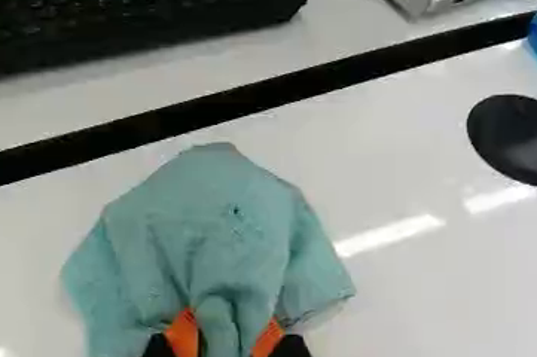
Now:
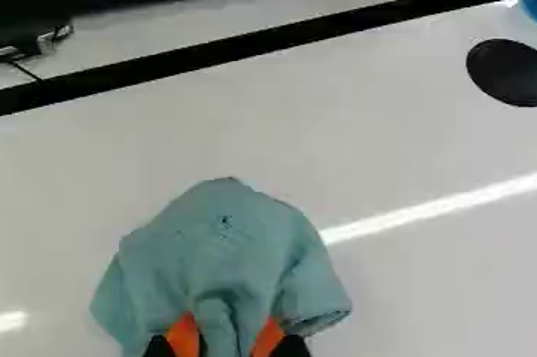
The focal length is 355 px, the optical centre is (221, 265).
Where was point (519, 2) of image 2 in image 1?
[524, 44]
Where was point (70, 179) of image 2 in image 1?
out of view
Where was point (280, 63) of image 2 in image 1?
[231, 138]
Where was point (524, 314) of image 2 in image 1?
out of view
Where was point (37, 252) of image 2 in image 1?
out of view
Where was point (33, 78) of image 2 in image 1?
out of view
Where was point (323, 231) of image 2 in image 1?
out of view
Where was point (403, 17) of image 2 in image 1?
[385, 68]
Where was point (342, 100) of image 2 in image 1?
[313, 187]
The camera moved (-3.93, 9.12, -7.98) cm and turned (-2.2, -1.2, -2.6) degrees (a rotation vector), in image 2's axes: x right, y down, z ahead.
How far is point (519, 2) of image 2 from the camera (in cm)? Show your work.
In image 1: (524, 44)
Lens distortion: too large to triangulate
Estimated depth ≈ 37.6 cm
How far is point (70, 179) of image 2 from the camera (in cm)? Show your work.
In image 1: out of view, so can't triangulate
Estimated depth ≈ 29.7 cm
